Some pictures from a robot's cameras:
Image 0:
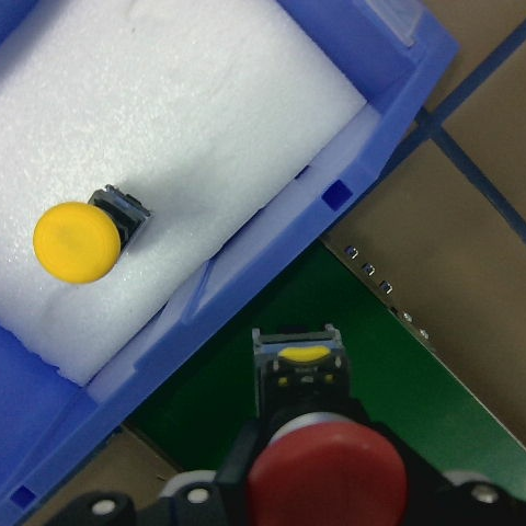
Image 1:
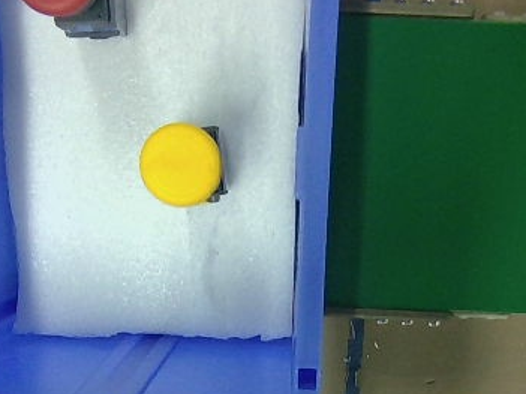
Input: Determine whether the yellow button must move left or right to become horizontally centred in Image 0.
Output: right
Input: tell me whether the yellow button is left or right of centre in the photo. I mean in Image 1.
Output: left
